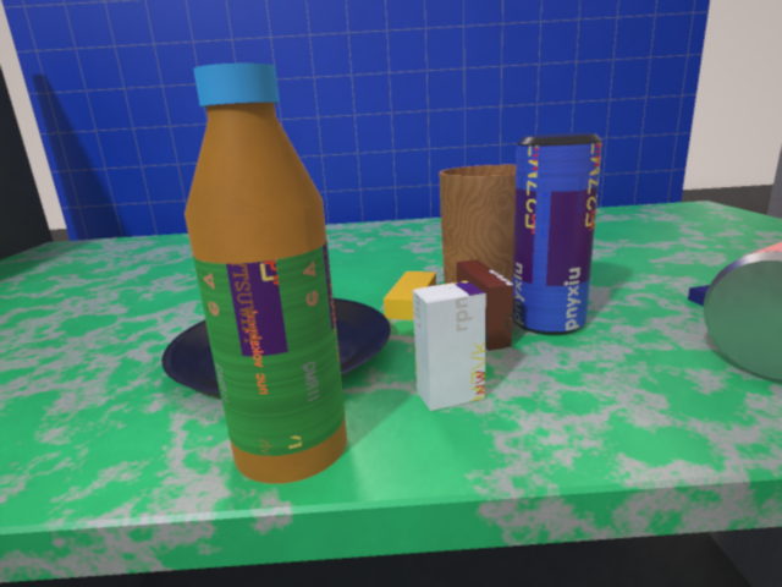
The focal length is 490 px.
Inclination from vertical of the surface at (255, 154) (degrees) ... 24
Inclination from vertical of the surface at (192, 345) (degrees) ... 65
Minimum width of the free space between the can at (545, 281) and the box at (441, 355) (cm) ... 8.1
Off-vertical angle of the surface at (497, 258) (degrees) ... 2
